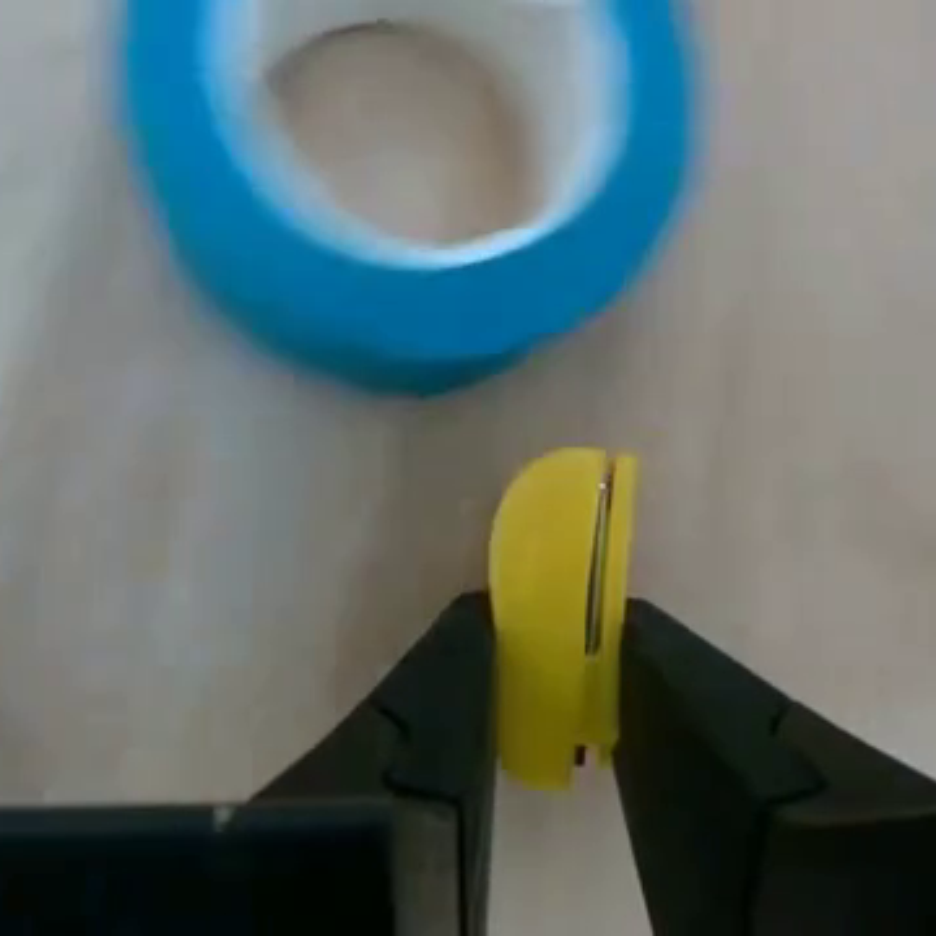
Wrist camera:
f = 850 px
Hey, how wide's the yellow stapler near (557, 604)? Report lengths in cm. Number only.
1.5
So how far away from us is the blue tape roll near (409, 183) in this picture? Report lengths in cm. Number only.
10.1
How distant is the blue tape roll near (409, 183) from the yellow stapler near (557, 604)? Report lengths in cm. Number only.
5.3
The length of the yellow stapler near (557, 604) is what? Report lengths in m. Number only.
0.038
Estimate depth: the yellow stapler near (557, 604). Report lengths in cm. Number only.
9.3
